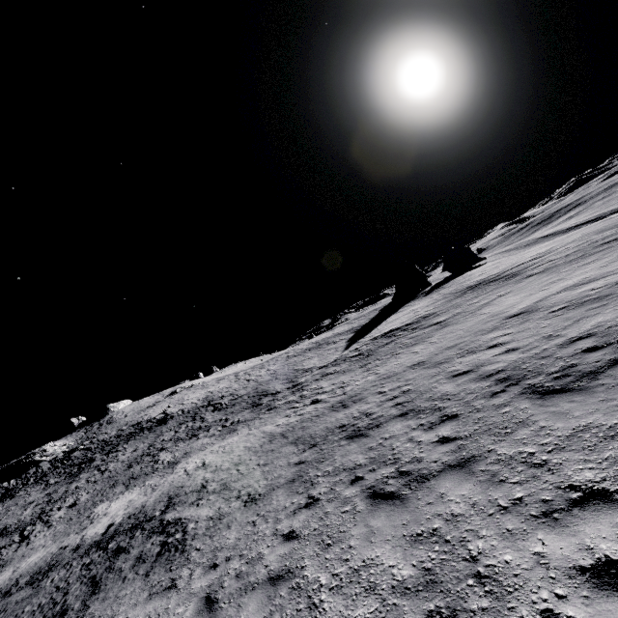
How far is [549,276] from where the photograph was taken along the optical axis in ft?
55.6

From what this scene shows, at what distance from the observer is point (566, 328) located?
9.20m

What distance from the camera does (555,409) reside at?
5.92 meters

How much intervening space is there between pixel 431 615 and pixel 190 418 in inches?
1430

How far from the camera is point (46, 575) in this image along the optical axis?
13383 millimetres

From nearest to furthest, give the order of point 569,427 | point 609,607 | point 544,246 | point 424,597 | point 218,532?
point 609,607, point 424,597, point 569,427, point 218,532, point 544,246

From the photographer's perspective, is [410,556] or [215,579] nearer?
[410,556]

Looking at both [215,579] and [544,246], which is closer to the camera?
[215,579]

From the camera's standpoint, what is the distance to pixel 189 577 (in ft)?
25.1

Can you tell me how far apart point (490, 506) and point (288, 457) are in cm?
900

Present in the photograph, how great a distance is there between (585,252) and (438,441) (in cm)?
1856

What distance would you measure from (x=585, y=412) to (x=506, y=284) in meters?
18.9

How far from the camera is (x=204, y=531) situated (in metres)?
9.77

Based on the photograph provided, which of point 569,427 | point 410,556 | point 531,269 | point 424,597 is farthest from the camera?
point 531,269

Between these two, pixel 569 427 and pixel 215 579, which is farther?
pixel 215 579

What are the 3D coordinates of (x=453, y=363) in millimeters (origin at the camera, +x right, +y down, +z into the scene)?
(5643, 2133, 12078)

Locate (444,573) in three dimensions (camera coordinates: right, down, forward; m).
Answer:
(1.78, 3.46, 4.05)

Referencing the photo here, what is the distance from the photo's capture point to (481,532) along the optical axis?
4.31 metres

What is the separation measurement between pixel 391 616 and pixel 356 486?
3.50 m

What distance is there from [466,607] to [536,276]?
66.5 ft

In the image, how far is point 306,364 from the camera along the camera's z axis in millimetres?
36688

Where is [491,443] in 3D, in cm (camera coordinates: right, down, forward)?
(357, 263, 604)

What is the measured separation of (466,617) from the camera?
3412 mm
